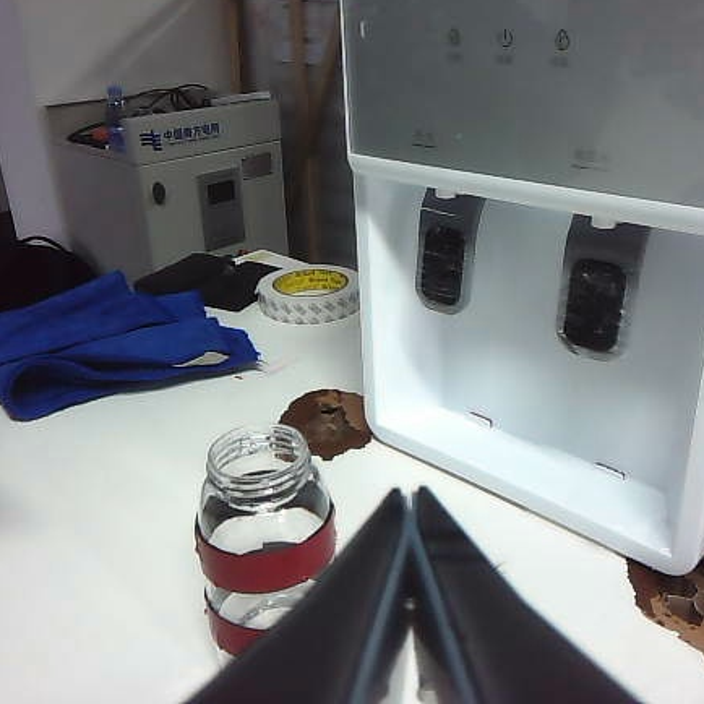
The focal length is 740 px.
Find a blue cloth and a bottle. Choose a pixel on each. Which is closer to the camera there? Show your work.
Blue cloth: at (96, 339), depth ~ 66.4 cm
Bottle: at (265, 529), depth ~ 31.0 cm
Compare the depths: 31.0 < 66.4
Closer: bottle
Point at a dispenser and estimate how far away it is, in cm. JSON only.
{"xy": [610, 124], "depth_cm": 33.1}
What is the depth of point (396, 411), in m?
0.533
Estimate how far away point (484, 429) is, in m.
0.518
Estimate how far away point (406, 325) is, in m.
0.508
